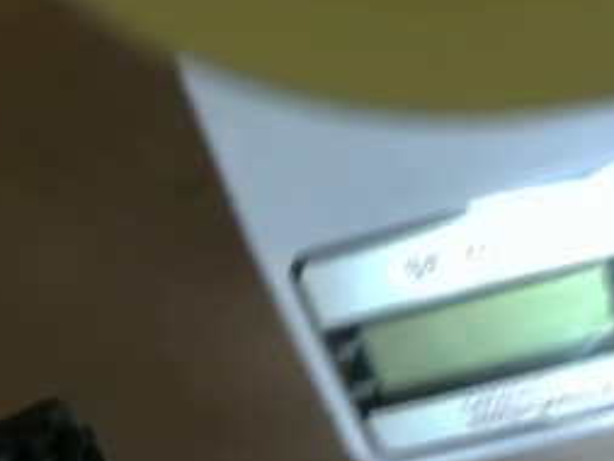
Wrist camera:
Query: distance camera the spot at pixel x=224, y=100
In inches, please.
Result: 6 in
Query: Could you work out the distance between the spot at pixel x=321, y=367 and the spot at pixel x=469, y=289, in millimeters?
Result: 36 mm
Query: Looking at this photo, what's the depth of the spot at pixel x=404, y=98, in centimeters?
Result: 9 cm
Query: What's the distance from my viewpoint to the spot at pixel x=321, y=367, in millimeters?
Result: 171 mm
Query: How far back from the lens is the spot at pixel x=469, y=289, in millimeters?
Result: 156 mm
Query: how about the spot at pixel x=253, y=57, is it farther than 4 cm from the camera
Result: yes
